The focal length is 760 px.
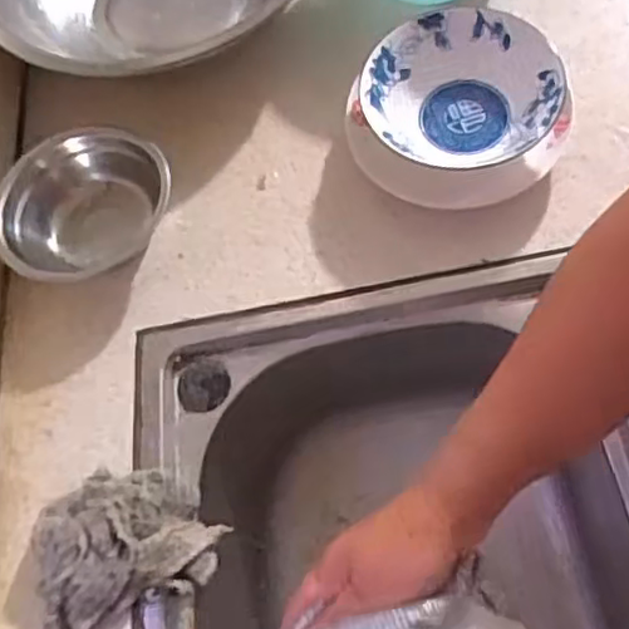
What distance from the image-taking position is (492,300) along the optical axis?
58.2 cm

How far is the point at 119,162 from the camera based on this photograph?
64.7cm

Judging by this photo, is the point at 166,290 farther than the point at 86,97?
No

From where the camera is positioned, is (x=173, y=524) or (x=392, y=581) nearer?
(x=392, y=581)

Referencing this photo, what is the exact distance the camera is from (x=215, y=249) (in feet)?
2.093

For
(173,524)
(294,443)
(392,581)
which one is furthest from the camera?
(294,443)

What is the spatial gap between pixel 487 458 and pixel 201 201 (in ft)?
1.174

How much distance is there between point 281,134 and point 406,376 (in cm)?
24.5

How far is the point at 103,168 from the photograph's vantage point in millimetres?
647

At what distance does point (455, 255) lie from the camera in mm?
590

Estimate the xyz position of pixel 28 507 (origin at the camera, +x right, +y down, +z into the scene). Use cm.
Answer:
(-19.3, 12.8, 58.3)

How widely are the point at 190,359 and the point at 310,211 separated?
0.485 ft

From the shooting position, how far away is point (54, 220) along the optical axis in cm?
64.7

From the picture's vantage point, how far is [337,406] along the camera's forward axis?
710mm

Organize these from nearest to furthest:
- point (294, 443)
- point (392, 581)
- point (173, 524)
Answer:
1. point (392, 581)
2. point (173, 524)
3. point (294, 443)

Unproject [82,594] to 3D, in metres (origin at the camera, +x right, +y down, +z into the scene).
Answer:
(-0.138, 0.166, 0.520)

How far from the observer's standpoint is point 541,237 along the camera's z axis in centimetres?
58.4

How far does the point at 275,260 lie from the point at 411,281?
11.1 centimetres

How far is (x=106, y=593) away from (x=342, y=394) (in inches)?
10.16

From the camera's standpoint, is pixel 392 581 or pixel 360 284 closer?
pixel 392 581

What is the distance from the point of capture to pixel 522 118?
1.937 ft

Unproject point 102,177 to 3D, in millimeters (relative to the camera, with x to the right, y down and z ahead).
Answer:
(-174, -116, 651)

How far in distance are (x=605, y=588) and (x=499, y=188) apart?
13.29 inches
